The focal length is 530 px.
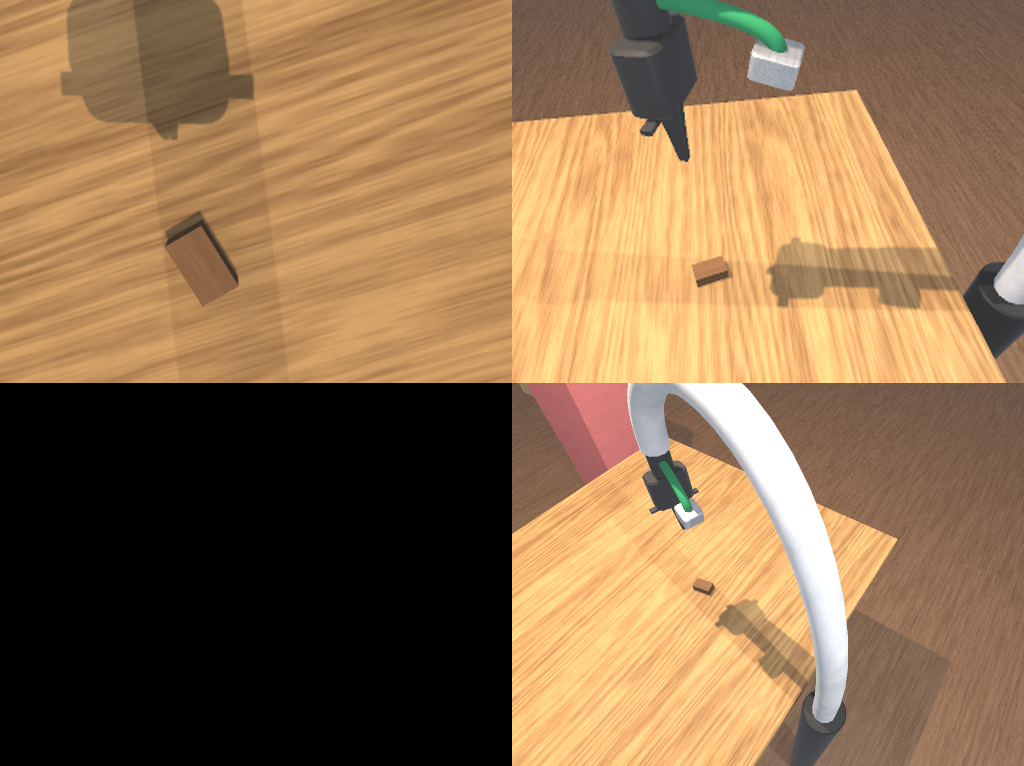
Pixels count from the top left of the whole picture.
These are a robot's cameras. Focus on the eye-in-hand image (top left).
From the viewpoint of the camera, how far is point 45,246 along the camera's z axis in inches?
13.77

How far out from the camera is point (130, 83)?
0.337 m

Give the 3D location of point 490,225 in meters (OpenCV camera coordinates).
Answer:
(0.155, 0.023, 0.366)

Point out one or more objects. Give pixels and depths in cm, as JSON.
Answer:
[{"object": "block", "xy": [202, 262], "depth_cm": 33.8}]

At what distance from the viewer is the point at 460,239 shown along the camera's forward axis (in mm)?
367

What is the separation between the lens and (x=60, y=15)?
1.074 feet

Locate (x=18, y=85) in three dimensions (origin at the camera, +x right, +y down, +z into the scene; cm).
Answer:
(-15.3, -6.8, 33.2)

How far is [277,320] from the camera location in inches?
14.50

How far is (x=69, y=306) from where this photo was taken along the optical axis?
35.8 cm

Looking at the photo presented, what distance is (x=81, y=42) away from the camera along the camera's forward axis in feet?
1.085

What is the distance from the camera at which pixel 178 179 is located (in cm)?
34.8
